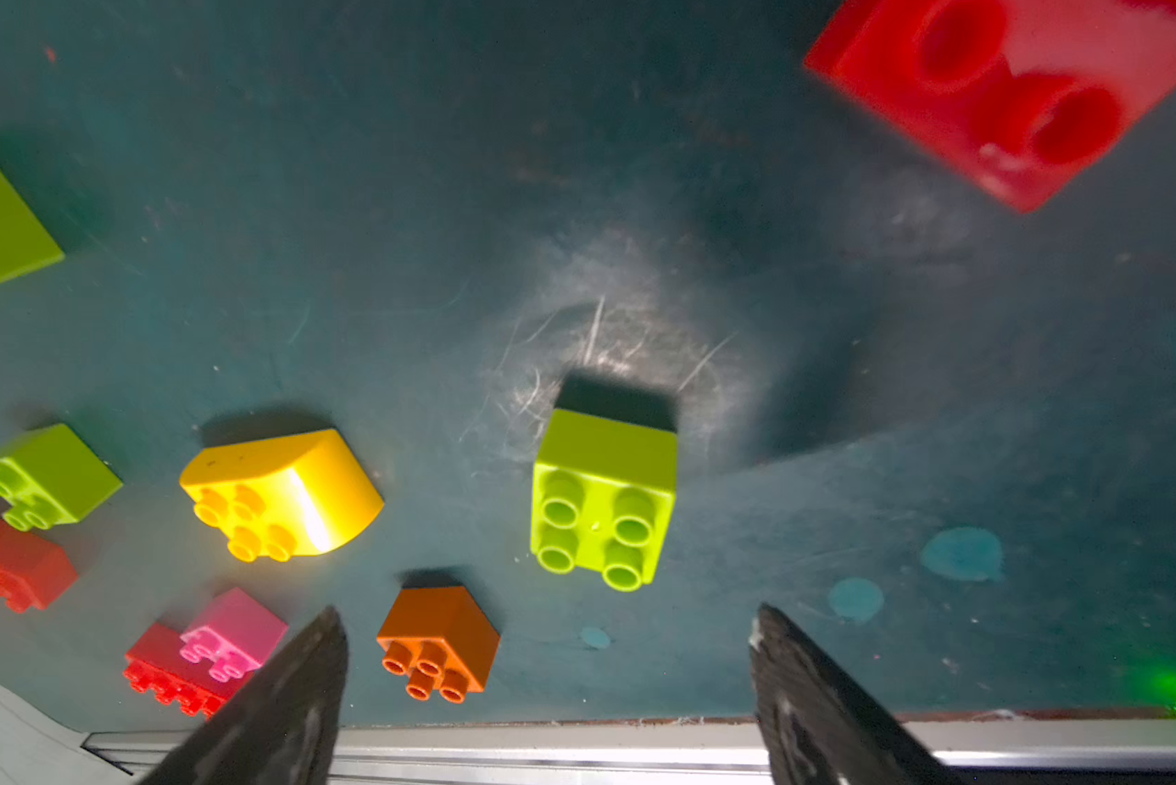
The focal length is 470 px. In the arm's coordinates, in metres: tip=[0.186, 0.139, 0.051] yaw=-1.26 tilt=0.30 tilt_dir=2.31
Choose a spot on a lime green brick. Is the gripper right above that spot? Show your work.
Lime green brick: pixel (603, 483)
Going straight down, the gripper lands at: (562, 551)
Error right in the picture: about 0.007 m
Error up in the picture: about 0.020 m
Picture right, in the arm's axes = (cos(yaw), sin(yaw)) = (cos(-1.26), sin(-1.26)) = (0.306, -0.952)
Picture up, in the arm's axes = (-sin(yaw), cos(yaw)) = (0.952, 0.306)
Move = error right * picture right + error up * picture up = 0.007 * (0.306, -0.952) + 0.020 * (0.952, 0.306) = (0.021, -0.001) m
Target = tip + move = (0.186, 0.139) + (0.021, -0.001) = (0.207, 0.138) m
Distance to move = sqrt(0.021^2 + (-0.001)^2) = 0.021 m
Lined up (within 0.02 m)? 0.021 >= 0.02, so no
